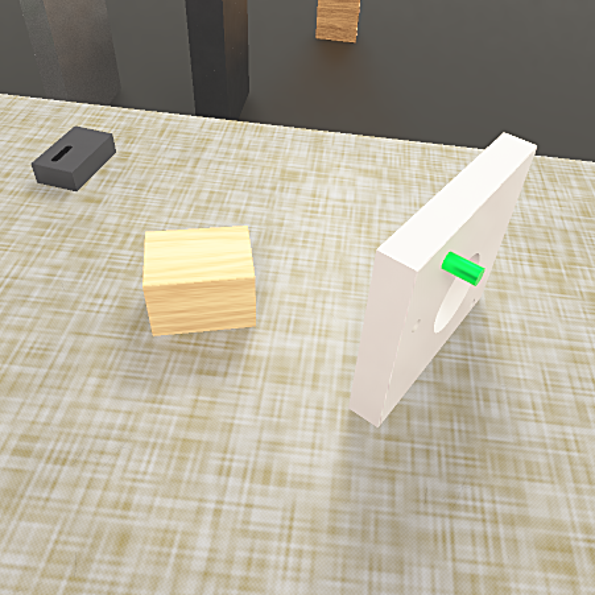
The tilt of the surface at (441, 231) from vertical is 90°.
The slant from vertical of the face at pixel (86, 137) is 90°.
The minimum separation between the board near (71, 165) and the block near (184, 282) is 127 millimetres.
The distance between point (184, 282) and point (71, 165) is 192 millimetres.
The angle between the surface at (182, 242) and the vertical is 90°.
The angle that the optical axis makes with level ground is 46°.
